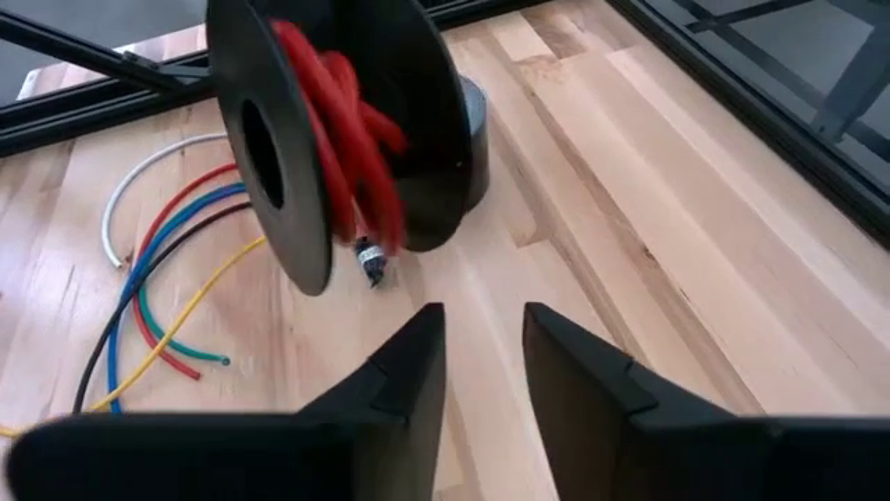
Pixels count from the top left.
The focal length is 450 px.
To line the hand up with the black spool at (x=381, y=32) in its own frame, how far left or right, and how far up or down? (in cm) 2.5 cm left, 6.6 cm up.
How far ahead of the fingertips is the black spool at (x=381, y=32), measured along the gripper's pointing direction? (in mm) About 22 mm.
